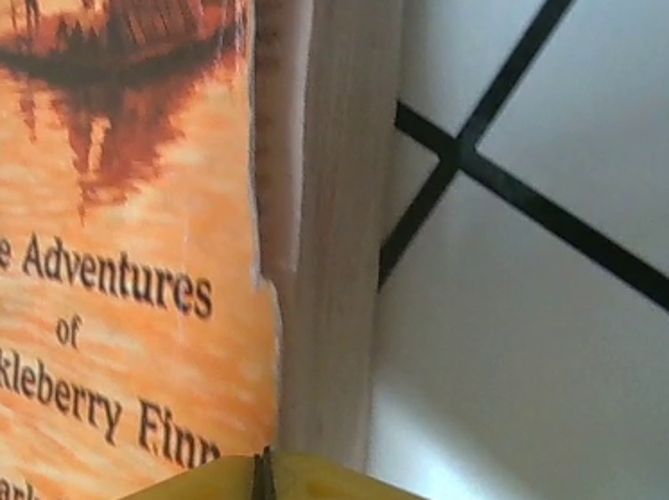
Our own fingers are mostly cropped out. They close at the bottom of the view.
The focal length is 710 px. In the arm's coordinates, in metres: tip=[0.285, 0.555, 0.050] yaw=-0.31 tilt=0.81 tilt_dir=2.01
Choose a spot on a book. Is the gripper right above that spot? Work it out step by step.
Book: pixel (108, 189)
Going straight down, the gripper lands at: (369, 448)
Gap right in the image ~ -0.034 m
Gap up in the image ~ 0.045 m
Image right, in the arm's axes = (cos(yaw), sin(yaw)) = (cos(-0.31), sin(-0.31)) = (0.952, -0.305)
Image up, in the arm's axes = (-sin(yaw), cos(yaw)) = (0.305, 0.952)
Move = gap right * image right + gap up * image up = -0.034 * (0.952, -0.305) + 0.045 * (0.305, 0.952) = (-0.019, 0.053) m
Target = tip + move = (0.285, 0.555) + (-0.019, 0.053) = (0.266, 0.608) m
Distance to move = sqrt((-0.019)**2 + 0.053**2) = 0.056 m
Lined up (within 0.02 m)? 0.056 >= 0.02, so no
